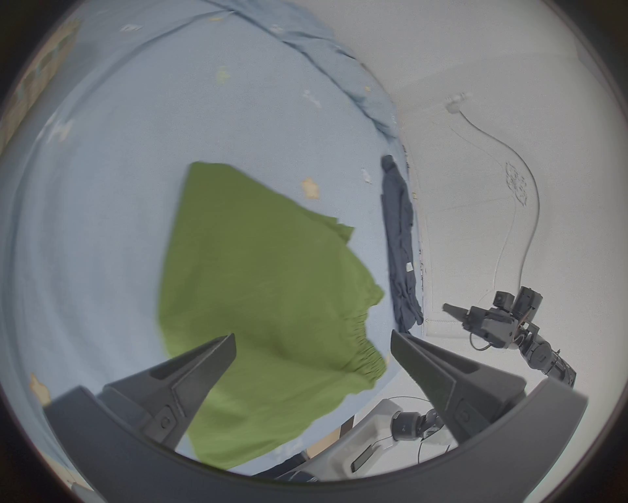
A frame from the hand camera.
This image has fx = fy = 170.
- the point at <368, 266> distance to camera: 35.1 centimetres.
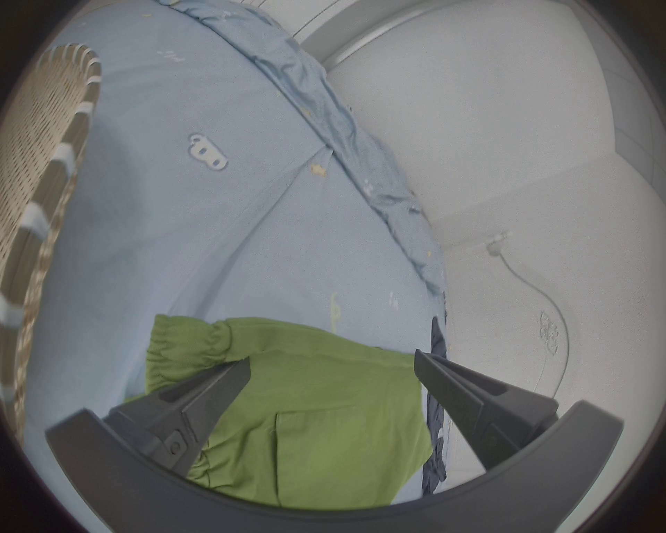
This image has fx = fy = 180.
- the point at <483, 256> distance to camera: 98.2 centimetres.
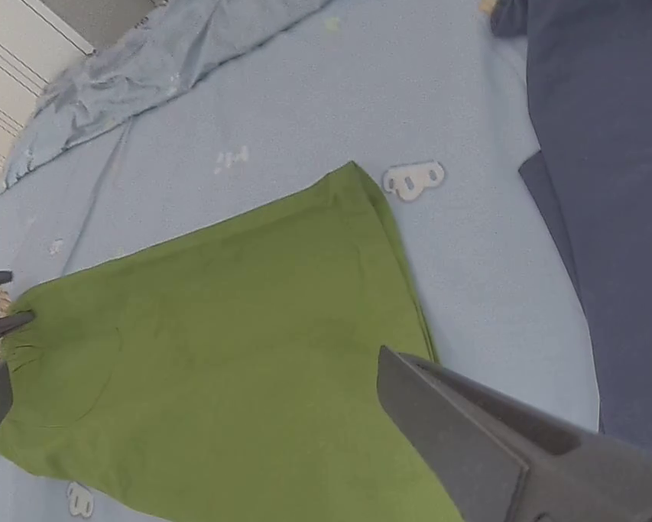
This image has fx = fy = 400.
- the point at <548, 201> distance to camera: 26.7 centimetres.
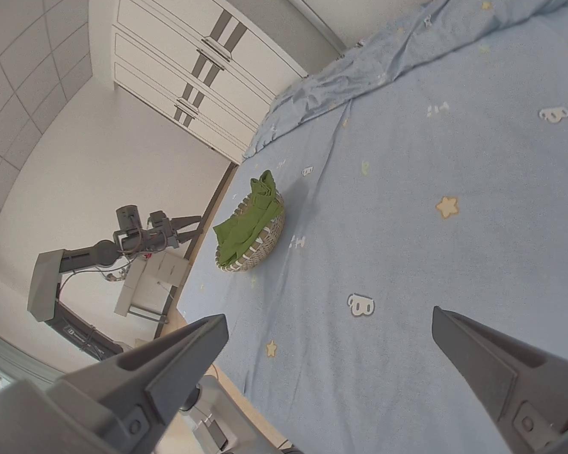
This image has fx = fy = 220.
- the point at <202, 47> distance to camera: 121.4 centimetres.
